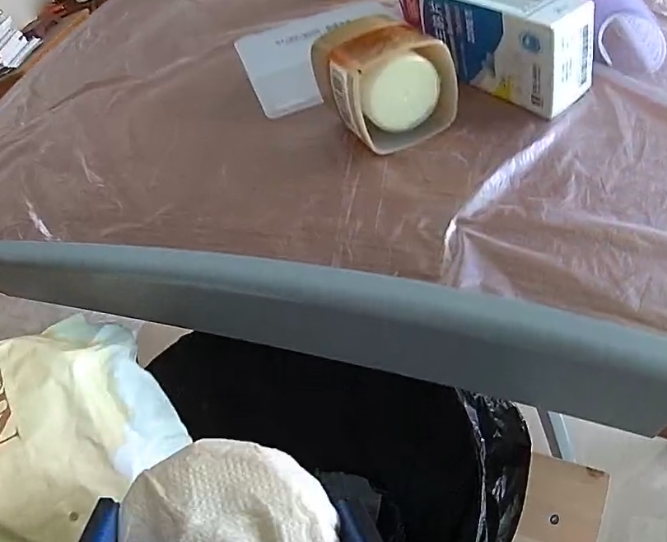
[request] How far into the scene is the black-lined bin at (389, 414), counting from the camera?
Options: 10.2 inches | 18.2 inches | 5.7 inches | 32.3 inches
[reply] 10.2 inches
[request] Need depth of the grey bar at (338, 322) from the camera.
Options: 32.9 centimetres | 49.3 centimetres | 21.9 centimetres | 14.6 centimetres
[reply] 14.6 centimetres
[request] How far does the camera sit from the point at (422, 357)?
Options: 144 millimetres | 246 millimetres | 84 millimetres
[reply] 144 millimetres
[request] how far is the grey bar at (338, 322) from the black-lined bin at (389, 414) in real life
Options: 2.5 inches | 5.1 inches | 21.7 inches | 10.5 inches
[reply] 5.1 inches
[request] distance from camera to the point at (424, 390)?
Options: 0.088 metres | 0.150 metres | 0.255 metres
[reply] 0.255 metres
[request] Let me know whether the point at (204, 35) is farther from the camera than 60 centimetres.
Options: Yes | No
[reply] No
